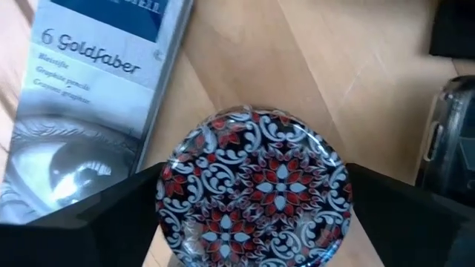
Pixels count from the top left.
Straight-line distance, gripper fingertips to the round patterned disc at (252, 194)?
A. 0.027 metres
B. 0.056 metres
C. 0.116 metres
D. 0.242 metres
A
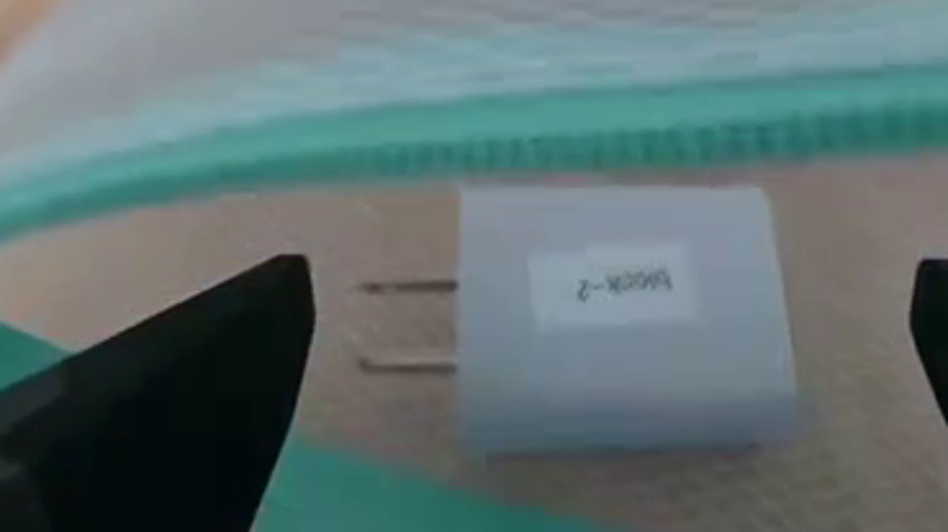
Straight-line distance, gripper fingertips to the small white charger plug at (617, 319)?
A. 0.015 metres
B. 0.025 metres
B
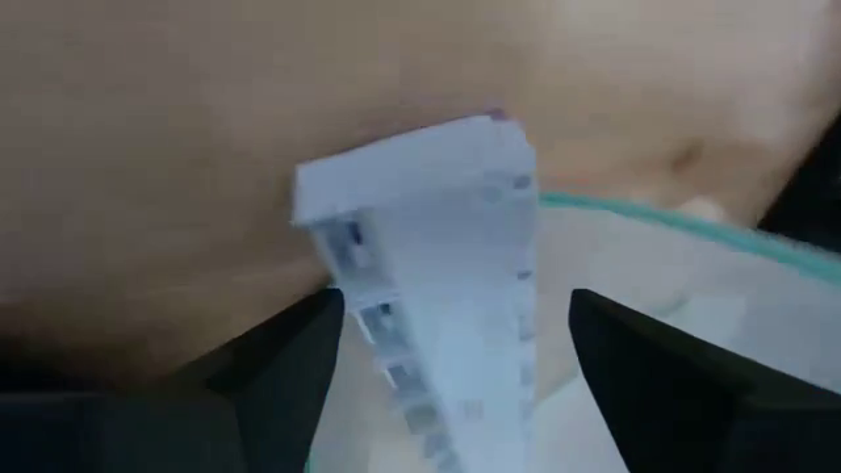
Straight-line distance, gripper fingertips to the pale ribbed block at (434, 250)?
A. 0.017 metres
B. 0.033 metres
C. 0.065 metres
A
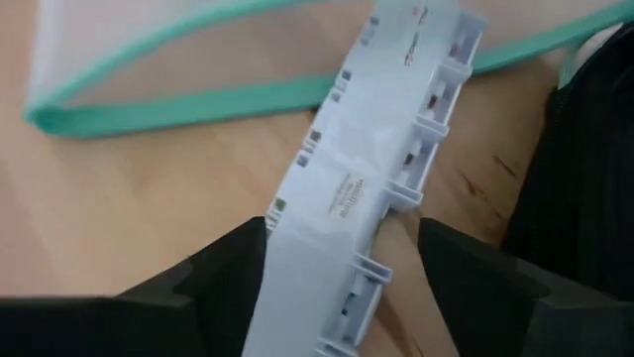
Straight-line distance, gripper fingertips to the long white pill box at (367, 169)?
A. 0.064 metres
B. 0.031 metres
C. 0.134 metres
B
